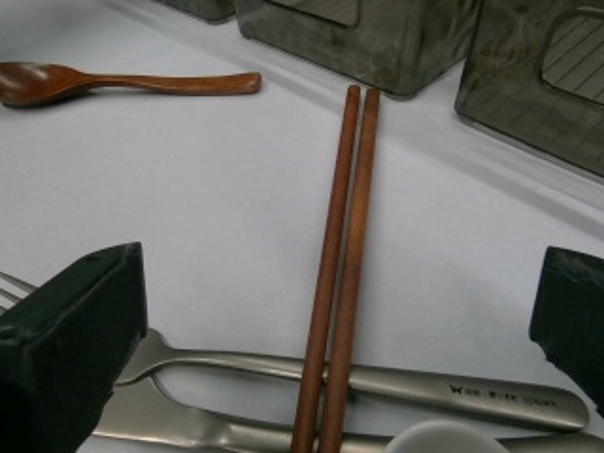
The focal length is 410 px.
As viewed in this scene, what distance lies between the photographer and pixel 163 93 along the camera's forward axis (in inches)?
10.03

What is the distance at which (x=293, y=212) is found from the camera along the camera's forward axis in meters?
0.18

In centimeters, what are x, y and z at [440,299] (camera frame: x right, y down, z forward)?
(4.9, 2.6, 14.7)

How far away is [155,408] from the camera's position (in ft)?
0.41

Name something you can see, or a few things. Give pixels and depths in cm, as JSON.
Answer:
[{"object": "metal fork", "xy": [355, 376], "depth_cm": 12.7}]

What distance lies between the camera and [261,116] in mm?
229

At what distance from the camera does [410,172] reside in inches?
7.49

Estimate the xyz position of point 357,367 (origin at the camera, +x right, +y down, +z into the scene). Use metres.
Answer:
(0.017, 0.044, 0.129)

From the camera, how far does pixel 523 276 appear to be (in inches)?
5.89

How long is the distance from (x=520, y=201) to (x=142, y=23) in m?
0.32

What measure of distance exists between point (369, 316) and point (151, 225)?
103 mm

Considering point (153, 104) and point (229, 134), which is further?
point (153, 104)

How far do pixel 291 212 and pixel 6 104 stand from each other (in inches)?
8.68

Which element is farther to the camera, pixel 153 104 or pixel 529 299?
pixel 153 104

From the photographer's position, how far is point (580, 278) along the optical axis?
0.242 feet

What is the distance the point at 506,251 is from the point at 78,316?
0.15 m

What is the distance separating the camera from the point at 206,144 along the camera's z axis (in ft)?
0.71
